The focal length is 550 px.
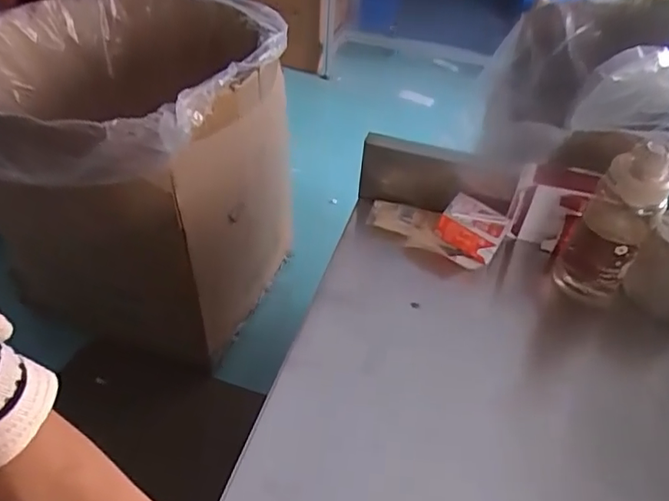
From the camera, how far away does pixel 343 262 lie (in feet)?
2.33

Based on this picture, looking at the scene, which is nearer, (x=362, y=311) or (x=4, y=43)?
(x=362, y=311)

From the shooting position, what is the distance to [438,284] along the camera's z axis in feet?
2.37

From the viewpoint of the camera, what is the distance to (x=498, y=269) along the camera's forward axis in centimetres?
73.1

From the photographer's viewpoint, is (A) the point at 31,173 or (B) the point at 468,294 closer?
(B) the point at 468,294

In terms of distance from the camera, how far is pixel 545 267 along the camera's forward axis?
75.4 centimetres

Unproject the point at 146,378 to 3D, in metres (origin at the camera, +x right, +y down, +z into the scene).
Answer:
(-0.469, 0.320, 1.410)

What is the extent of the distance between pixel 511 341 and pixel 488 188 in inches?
8.82

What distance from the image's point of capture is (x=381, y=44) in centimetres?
216.3

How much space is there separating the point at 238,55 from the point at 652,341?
1.09m

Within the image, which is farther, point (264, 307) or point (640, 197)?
point (264, 307)

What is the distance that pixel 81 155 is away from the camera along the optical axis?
1051 mm

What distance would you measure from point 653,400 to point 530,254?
0.791 ft

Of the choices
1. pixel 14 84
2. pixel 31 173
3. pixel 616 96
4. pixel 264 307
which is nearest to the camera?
pixel 616 96

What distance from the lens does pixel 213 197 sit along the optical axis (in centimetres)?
140.1

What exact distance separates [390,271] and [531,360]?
204 millimetres

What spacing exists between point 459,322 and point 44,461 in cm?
46.2

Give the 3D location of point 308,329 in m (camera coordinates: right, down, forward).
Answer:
(-0.029, 0.090, 0.636)

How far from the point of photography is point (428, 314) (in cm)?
67.7

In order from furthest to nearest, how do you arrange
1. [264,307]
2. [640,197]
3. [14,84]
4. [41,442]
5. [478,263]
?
[264,307]
[14,84]
[478,263]
[640,197]
[41,442]

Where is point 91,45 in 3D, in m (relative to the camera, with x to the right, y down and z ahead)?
(-0.673, -0.570, 1.547)

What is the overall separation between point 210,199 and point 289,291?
0.60 metres

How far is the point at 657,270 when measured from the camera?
2.032ft
